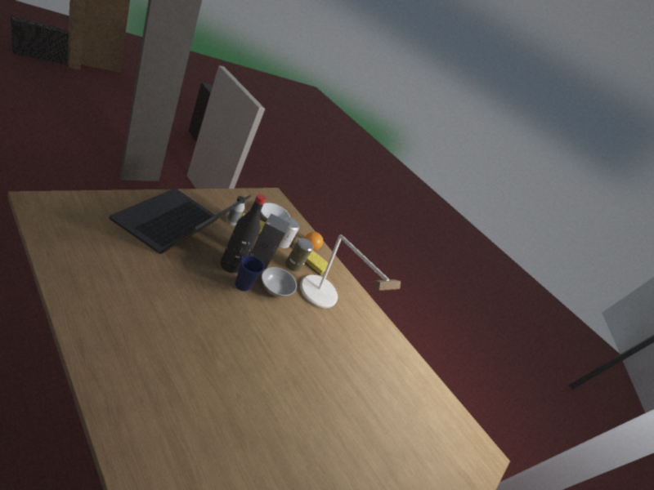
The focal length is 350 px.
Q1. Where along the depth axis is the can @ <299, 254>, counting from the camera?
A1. 1.29m from the camera.

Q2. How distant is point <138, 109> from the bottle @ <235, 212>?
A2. It comes to 1.33m.

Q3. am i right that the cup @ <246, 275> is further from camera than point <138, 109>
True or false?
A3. False.

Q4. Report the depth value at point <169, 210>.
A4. It's 1.25m away.

